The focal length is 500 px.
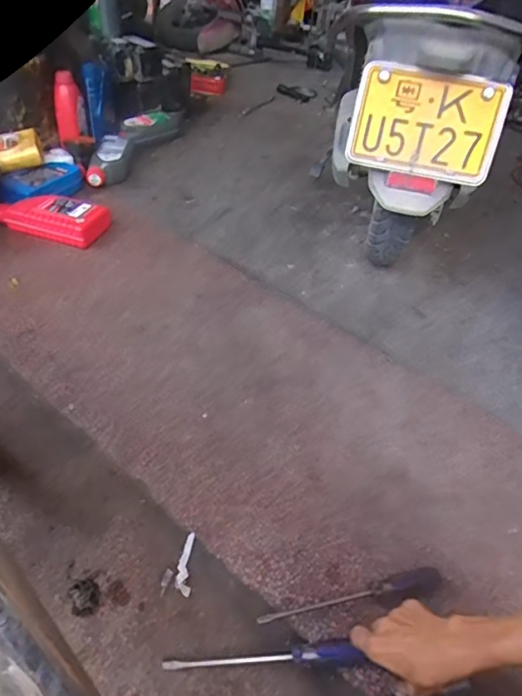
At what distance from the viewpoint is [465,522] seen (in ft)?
2.37

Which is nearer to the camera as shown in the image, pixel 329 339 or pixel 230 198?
pixel 329 339

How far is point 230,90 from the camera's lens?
74.67 inches

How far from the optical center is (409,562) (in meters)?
0.67

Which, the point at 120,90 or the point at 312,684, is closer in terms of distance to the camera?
the point at 312,684

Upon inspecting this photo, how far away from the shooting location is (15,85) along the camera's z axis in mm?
1170

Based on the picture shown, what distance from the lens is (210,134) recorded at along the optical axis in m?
1.62

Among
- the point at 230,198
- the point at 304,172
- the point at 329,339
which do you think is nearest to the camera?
the point at 329,339

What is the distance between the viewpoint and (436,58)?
2.476 feet

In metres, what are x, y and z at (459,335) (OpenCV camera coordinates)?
(0.407, -0.026, 1.024)

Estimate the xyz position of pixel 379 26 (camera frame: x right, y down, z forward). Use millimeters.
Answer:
(188, -510, 791)

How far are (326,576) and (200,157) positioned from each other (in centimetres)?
122.6

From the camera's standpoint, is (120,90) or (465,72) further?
(120,90)

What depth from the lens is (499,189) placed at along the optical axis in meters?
1.46

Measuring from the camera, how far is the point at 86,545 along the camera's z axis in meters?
0.66

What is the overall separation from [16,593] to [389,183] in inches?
32.38

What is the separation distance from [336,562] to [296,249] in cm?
74.7

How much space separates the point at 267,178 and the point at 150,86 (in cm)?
45.0

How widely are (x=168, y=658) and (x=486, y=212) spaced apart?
125.8cm

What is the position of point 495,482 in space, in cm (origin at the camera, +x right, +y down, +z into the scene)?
(36.8, 21.2, 78.3)

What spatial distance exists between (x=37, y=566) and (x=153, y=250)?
686mm

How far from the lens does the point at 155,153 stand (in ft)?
4.77

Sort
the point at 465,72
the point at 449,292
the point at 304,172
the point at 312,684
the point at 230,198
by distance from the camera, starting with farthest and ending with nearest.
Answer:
the point at 304,172 → the point at 230,198 → the point at 449,292 → the point at 465,72 → the point at 312,684
